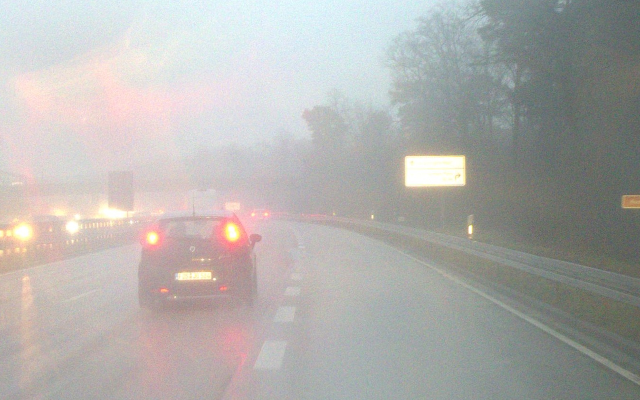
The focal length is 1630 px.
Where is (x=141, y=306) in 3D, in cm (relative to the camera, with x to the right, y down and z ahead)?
(-245, 145, 2241)

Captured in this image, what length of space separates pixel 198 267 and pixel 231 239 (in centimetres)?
61

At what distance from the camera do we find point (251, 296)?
22321 mm

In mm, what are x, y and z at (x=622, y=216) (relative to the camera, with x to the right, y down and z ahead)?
(8006, 433, 43145)

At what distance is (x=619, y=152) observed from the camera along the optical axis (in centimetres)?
4305

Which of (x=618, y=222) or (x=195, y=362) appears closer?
(x=195, y=362)

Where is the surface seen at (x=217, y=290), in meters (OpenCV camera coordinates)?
(-1.41, 1.24, 22.34)

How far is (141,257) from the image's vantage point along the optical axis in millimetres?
22361

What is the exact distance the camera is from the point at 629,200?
1697 inches

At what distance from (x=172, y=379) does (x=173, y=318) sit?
0.83m

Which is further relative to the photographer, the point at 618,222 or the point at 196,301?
the point at 618,222

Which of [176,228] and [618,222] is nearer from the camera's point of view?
[176,228]

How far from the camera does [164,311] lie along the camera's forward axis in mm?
22353

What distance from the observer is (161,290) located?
22333 millimetres

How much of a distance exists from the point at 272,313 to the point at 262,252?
844mm

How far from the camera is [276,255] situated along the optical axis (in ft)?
73.5

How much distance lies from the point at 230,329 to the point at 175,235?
4.91 ft

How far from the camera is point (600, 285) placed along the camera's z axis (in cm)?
4301

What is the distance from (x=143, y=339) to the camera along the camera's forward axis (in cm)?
2224

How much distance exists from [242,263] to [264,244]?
0.42 meters

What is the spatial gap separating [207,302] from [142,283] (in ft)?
3.07
